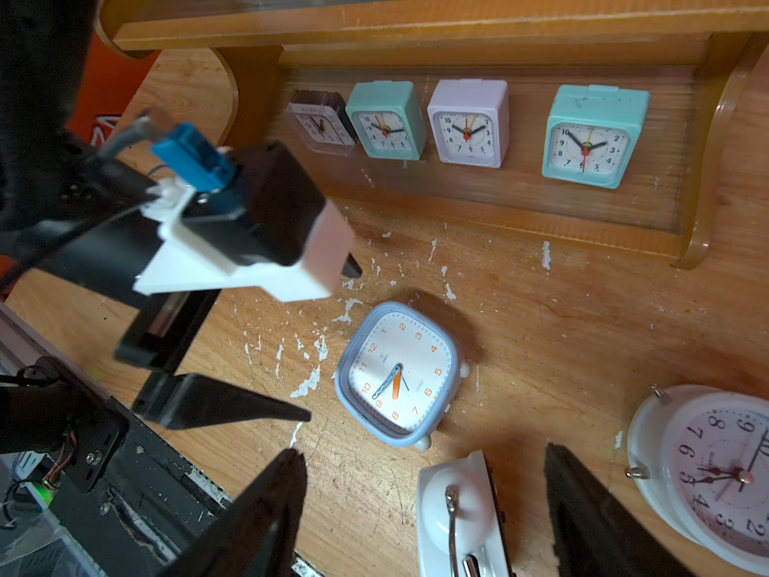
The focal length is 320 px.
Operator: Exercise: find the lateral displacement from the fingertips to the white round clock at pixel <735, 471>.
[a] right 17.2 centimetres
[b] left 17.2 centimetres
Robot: a
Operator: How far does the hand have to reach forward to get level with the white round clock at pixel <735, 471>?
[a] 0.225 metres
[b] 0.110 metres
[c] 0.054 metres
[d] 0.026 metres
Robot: c
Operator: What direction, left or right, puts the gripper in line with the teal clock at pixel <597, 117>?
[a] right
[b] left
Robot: a
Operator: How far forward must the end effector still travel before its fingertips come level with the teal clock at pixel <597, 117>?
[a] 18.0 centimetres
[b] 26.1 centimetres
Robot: a
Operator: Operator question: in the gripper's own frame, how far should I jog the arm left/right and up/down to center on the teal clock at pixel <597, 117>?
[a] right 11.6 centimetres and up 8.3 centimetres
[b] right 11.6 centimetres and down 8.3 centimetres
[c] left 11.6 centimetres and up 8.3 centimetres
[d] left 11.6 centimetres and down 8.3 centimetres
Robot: a
